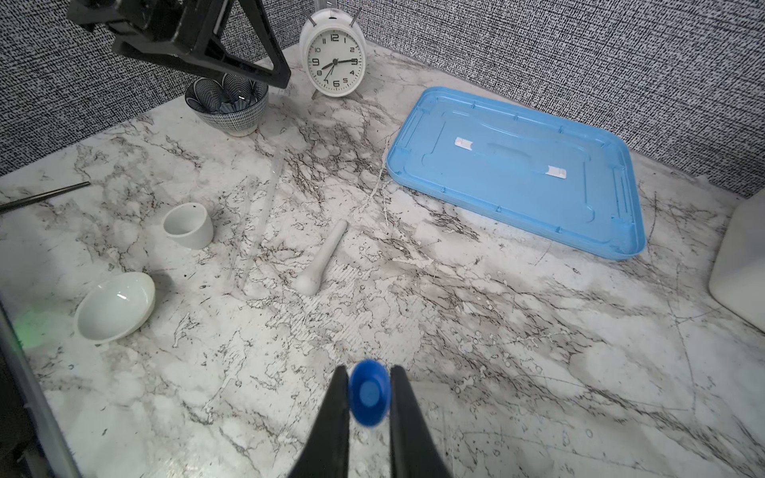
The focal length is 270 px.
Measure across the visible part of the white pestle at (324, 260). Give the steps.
True size ≈ 7.9 cm
Opposite edges: (300, 293), (342, 236)
Apparent size = √((342 − 300)² + (293 − 236)²) = 71 px
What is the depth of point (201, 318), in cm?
26.9
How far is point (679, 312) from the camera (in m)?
0.289
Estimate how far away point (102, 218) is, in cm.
33.1
